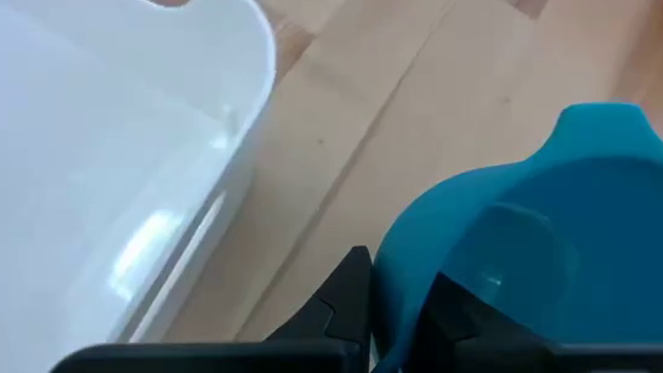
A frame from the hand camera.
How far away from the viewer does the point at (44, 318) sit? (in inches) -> 5.3 inches
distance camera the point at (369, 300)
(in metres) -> 0.074 metres
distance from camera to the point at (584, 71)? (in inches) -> 8.1 inches
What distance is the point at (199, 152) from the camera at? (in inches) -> 6.3 inches
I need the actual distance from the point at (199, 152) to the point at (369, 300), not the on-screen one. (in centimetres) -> 11.1 centimetres
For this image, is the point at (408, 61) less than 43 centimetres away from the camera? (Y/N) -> Y
